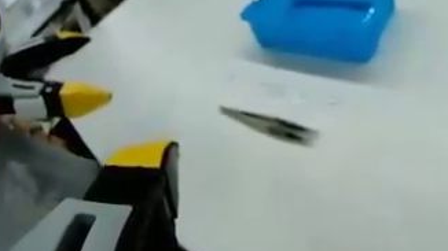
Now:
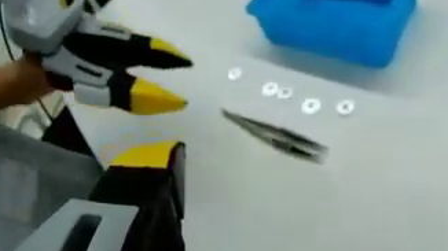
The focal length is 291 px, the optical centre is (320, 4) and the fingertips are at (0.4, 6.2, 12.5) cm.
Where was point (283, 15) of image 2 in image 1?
[273, 22]
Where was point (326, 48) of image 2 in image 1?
[314, 48]
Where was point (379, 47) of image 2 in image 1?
[362, 45]
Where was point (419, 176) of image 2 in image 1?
[406, 155]
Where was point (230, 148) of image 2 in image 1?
[227, 139]
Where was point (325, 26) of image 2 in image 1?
[312, 26]
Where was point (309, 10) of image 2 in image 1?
[297, 17]
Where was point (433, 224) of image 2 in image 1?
[427, 208]
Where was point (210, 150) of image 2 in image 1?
[208, 142]
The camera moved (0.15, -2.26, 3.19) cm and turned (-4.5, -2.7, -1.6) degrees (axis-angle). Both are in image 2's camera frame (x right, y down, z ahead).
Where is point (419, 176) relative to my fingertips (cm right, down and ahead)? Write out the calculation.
Same point in image 1: (406, 155)
Lens distortion: too large to triangulate
Estimated depth: about 18.2 cm
Right of the camera: about 7.5 cm
Down from the camera: about 13.0 cm
From the fingertips = (right, down, depth) - fingertips = (7.5, 13.0, 18.2) - (0.4, 6.2, 12.5) = (7.1, 6.8, 5.7) cm
Between the fingers? no
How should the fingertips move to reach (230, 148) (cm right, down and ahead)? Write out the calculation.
Same point in image 1: (227, 139)
Lens distortion: noticeable, but triangulation still works here
Corrected for the turn = (227, 139) rotated by (4.5, 2.7, 1.6) degrees = (241, 108)
Parallax in y = 108 - 148 = -40 px
Pixels from centre = 108 - 4 = 104 px
Depth = (focal length * move down - pixels from centre * move ahead) / parallax = (291 * (-2.26) - 104 * 3.19) / (-40) = (-657.66 - 331.76) / (-40) = -989.42 / (-40) = 24.7 cm
Right of the camera: about -8.7 cm
Down from the camera: about 14.0 cm
From the fingertips = (right, down, depth) - fingertips = (-8.7, 14.0, 24.7) - (0.4, 6.2, 12.5) = (-9.1, 7.8, 12.2) cm
Between the fingers? no
